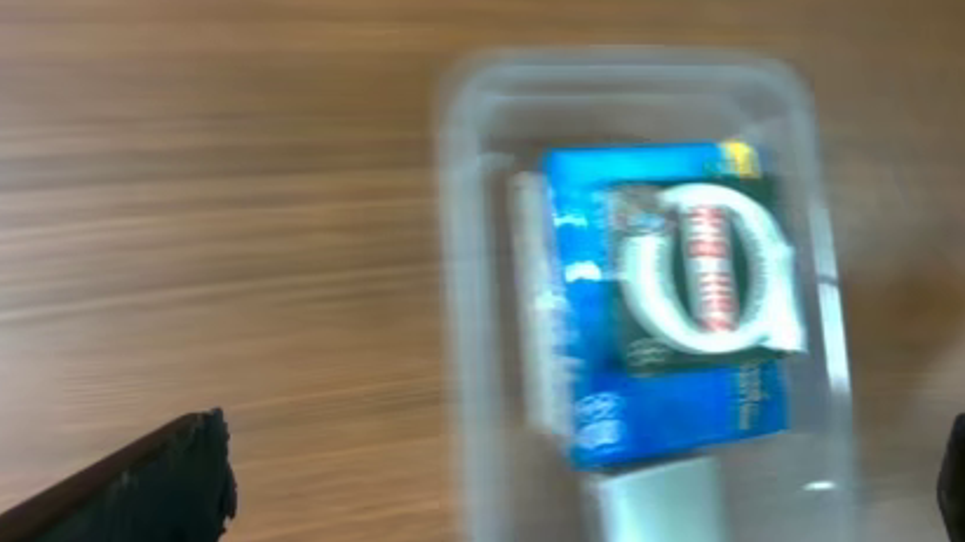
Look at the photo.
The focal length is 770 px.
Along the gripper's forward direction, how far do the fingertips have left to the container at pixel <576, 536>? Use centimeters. 15.8
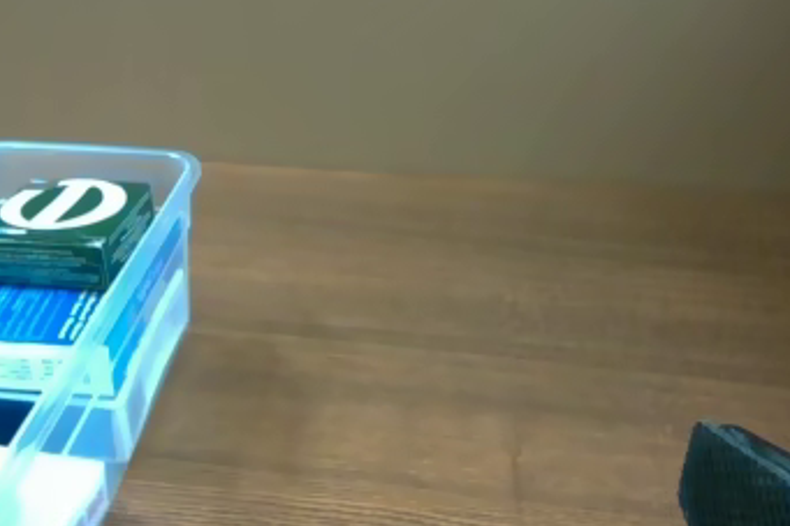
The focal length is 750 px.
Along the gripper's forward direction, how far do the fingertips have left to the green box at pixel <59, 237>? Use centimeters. 20.8
